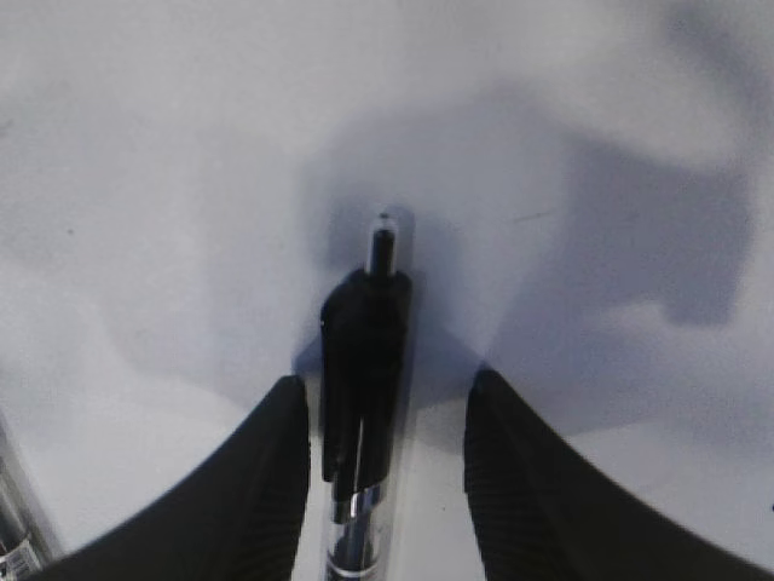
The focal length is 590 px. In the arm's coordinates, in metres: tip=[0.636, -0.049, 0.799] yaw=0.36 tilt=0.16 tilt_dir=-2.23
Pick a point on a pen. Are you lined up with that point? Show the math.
Pen: at (364, 317)
Spot straight below the gripper: (383, 392)
Error right in the picture: about -0.003 m
Error up in the picture: about 0.024 m
Picture right, in the arm's axes = (cos(yaw), sin(yaw)) = (cos(0.36), sin(0.36)) = (0.936, 0.352)
Picture up, in the arm's axes = (-sin(yaw), cos(yaw)) = (-0.352, 0.936)
Move = error right * picture right + error up * picture up = -0.003 * (0.936, 0.352) + 0.024 * (-0.352, 0.936) = (-0.011, 0.021) m
Goal = tip + move = (0.636, -0.049) + (-0.011, 0.021) = (0.625, -0.028) m
Length of the move = sqrt((-0.011)^2 + 0.021^2) = 0.024 m
Lined up (within 0.02 m)? 0.024 >= 0.02, so no
